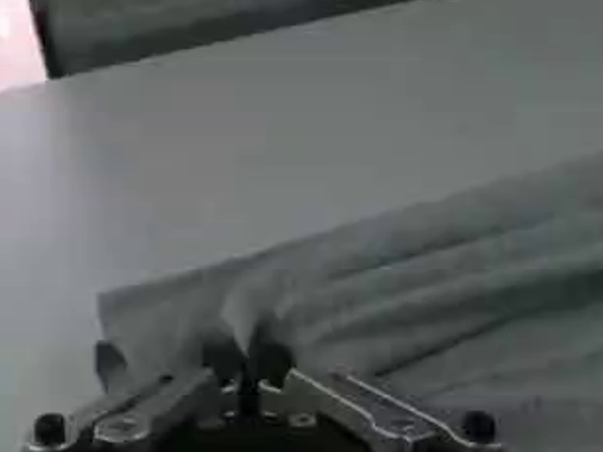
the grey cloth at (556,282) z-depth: 10 in
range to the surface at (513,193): 12 in
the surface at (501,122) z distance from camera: 15 in
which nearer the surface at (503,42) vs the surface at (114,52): the surface at (503,42)
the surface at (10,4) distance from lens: 58 in
